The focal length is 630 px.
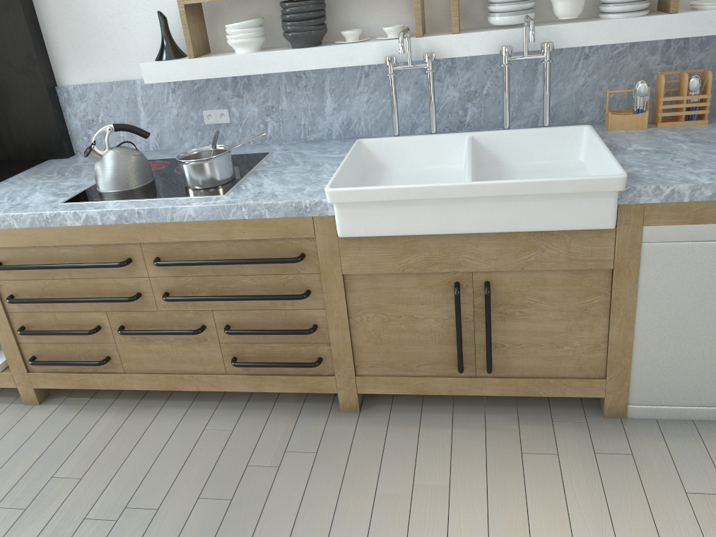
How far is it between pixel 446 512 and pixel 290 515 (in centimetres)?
54

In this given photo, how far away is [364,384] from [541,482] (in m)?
0.78

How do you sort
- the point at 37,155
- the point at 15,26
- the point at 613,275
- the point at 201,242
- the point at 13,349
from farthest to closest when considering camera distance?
the point at 37,155 > the point at 15,26 > the point at 13,349 > the point at 201,242 > the point at 613,275

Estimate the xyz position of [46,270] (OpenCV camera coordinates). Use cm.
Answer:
(-132, 1, 265)

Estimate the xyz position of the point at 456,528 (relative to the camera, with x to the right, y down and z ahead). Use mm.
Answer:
(327, 857, 2095)

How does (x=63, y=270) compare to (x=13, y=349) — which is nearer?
(x=63, y=270)

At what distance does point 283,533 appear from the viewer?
2.15 meters

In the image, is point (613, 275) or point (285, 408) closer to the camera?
point (613, 275)

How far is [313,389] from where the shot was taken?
2.67 meters

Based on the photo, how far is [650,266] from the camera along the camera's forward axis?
2.19 m

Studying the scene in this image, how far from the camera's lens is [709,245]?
2128mm

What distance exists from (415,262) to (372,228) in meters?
0.21

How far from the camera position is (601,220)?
6.97ft

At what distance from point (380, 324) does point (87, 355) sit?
4.43 ft

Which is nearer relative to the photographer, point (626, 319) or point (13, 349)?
point (626, 319)

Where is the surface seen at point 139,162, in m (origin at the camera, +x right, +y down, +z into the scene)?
(-0.94, -0.46, 2.68)

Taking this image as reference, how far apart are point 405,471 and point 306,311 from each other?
72 centimetres

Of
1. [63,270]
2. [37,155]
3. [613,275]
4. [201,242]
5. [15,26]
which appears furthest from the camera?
[37,155]

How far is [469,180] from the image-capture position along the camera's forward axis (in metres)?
2.18

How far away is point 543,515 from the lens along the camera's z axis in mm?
2104

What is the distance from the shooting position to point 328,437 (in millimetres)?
2570

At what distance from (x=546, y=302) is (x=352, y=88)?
1.41 meters

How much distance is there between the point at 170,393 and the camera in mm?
2960
